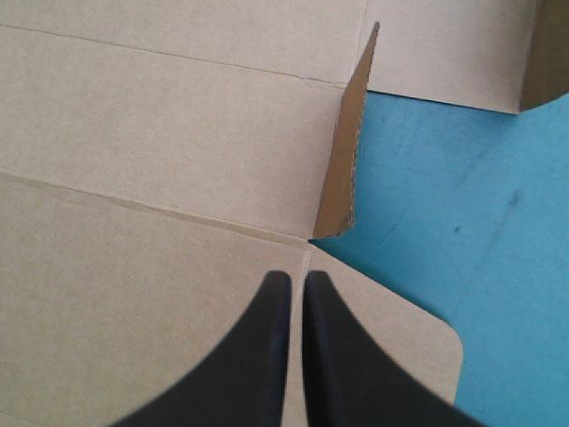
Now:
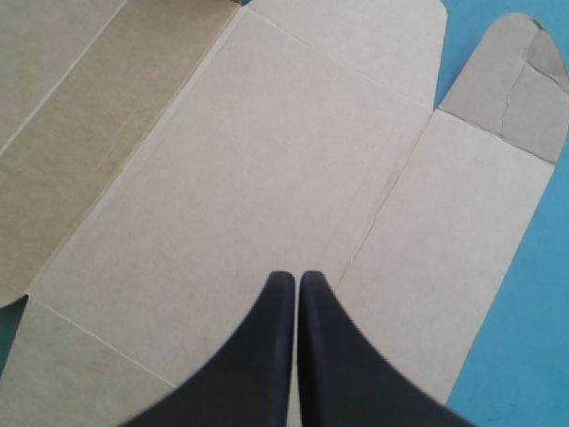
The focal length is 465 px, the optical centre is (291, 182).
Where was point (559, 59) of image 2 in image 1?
out of view
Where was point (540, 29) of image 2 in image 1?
out of view
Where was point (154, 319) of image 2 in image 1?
out of view
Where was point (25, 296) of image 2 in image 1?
out of view
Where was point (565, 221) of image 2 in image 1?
out of view
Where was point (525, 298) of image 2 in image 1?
out of view
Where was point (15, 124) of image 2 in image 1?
out of view
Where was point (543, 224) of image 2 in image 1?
out of view
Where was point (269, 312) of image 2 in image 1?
on the gripper
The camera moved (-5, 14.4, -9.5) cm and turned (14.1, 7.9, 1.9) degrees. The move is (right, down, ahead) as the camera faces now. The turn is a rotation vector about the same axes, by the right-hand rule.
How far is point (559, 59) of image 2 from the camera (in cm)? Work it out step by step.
Same point in image 1: out of view, so can't triangulate
Depth ≈ 38.3 cm
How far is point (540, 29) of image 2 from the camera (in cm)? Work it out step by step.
Same point in image 1: out of view, so can't triangulate
Depth ≈ 39.1 cm
